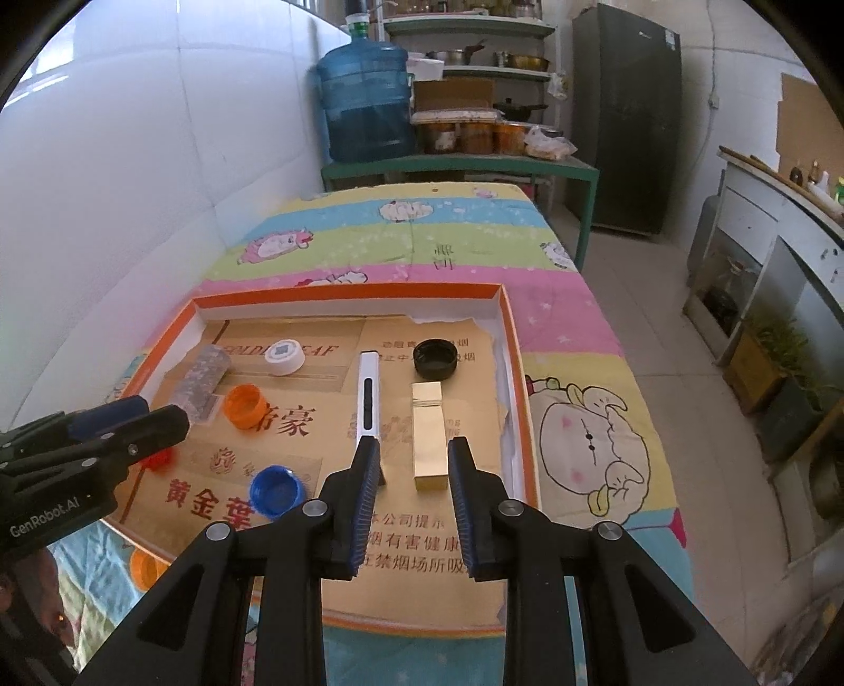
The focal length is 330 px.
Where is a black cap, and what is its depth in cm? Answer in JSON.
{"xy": [435, 359], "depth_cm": 22.2}
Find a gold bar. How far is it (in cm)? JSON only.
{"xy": [430, 432], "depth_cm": 16.9}
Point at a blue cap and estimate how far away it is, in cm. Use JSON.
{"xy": [277, 491], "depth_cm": 16.0}
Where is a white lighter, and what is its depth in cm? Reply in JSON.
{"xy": [368, 396], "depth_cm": 17.7}
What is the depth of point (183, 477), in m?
0.168
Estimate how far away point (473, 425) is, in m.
0.189
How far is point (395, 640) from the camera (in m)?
0.108
